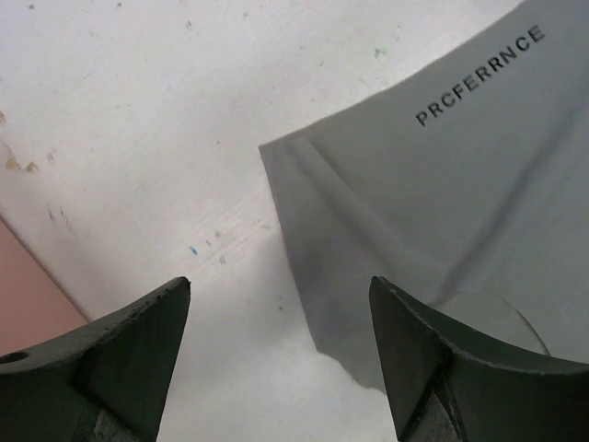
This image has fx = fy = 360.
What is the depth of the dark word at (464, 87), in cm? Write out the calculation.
True size: about 8.0 cm
Edge pixels: (419, 121), (541, 30)
Apparent size = sqrt((541 - 419)^2 + (121 - 30)^2) = 152 px
Depth = focal length * true size / apparent size = 360 * 8.0 / 152 = 18.9 cm
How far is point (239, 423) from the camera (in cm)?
22.4
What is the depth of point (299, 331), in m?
0.22
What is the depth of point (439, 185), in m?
0.20
